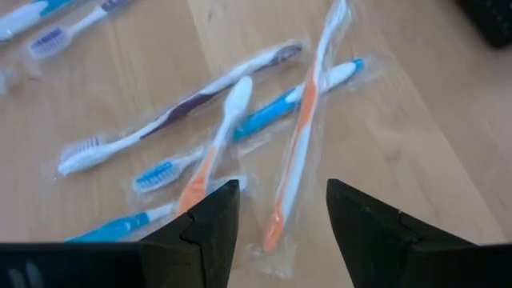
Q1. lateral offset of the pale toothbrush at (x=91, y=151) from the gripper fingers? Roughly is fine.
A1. left by 123 mm

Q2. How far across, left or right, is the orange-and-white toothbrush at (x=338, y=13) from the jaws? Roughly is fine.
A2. right by 55 mm

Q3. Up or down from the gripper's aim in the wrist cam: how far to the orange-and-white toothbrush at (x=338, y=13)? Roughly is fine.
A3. up by 83 mm

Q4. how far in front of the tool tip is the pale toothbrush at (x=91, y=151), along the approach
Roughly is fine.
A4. around 64 mm

